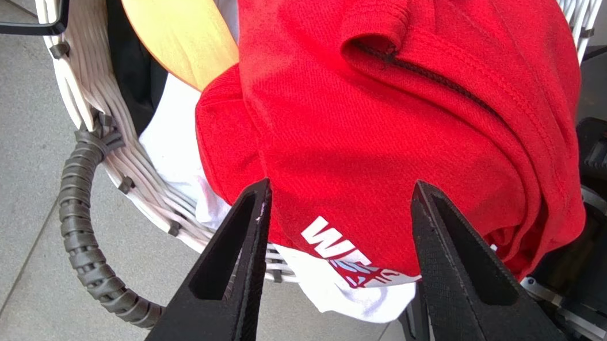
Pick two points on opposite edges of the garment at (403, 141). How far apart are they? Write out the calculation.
Physical size ≈ 19.5 cm
Edges: (198, 141), (576, 141)
Size in pixels = 576 - 198 = 378 px
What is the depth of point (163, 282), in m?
0.554
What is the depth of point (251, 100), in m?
0.171
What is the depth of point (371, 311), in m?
0.277
